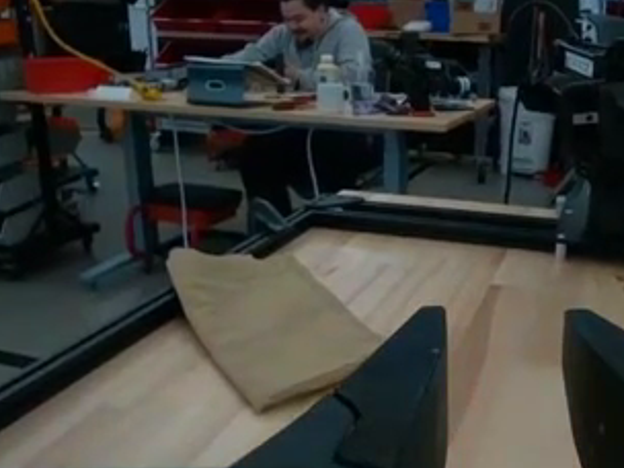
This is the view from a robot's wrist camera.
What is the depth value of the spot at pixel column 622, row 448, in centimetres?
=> Around 7.4 cm.
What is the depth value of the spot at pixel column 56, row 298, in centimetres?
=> Around 296.7 cm.
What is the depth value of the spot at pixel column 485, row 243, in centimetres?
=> Around 78.1 cm.
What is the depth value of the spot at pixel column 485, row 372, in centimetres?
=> Around 47.9 cm.
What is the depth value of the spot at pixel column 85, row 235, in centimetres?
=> Around 351.9 cm.
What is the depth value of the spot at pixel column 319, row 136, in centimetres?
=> Around 280.9 cm.
